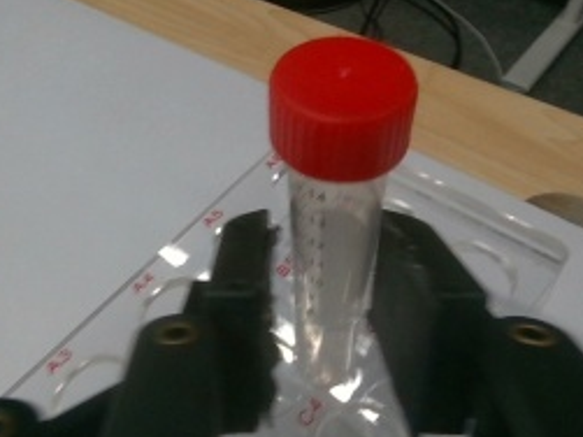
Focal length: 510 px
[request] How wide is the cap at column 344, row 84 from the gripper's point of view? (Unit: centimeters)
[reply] approx. 1.5 cm
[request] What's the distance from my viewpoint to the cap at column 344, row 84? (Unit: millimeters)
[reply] approx. 55 mm
